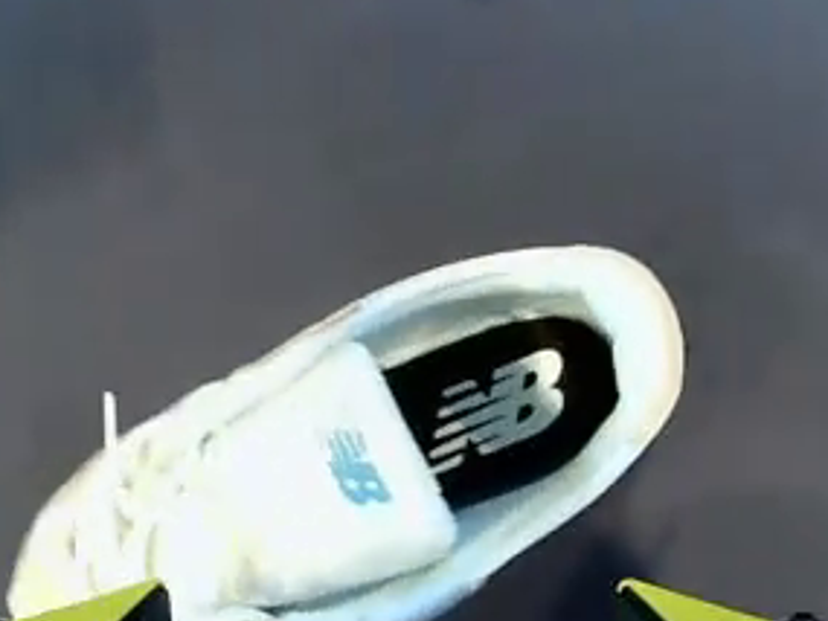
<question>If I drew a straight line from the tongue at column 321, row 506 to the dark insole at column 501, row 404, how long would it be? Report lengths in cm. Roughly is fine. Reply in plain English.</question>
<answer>Around 8 cm.</answer>
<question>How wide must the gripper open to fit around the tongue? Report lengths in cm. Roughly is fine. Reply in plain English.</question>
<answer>Probably around 5 cm.</answer>
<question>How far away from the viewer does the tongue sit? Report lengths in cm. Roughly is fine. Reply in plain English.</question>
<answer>Its depth is about 16 cm.</answer>
